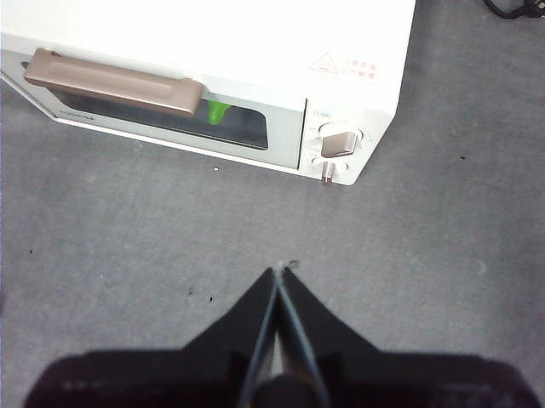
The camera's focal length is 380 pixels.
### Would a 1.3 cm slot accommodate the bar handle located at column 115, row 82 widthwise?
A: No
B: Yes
A

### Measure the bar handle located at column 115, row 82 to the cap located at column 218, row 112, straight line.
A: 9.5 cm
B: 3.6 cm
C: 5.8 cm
A

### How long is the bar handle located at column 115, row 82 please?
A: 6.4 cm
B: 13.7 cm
B

